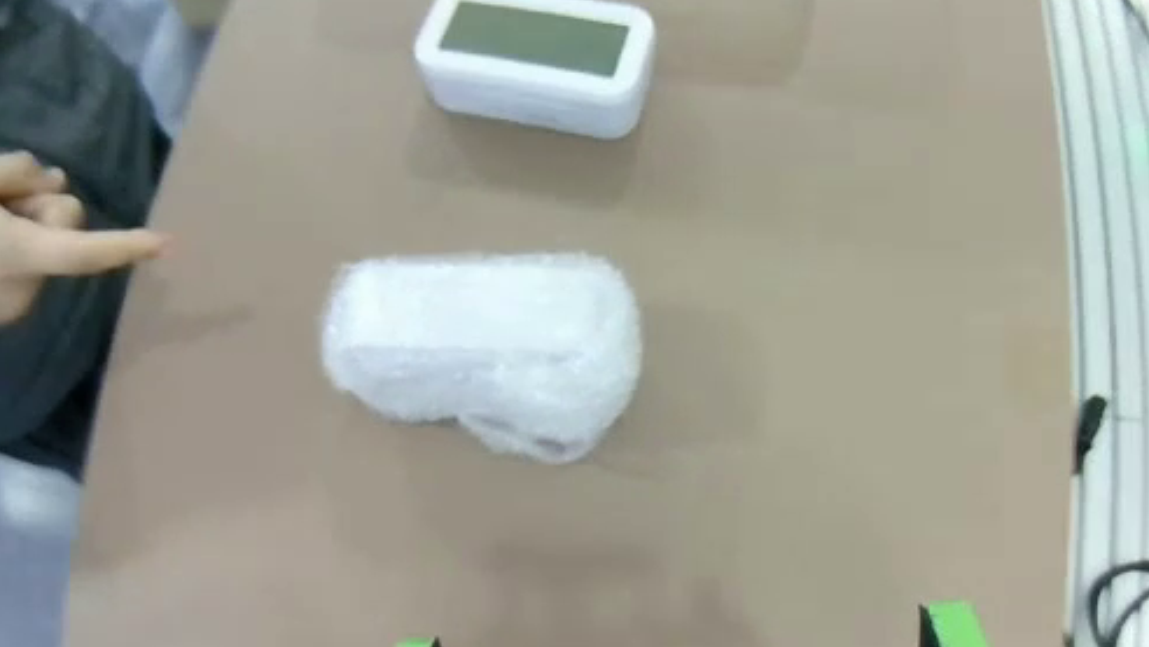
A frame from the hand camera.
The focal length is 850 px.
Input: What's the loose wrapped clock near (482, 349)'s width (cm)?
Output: approximately 8.9 cm
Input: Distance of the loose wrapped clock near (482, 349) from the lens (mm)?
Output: approximately 381 mm
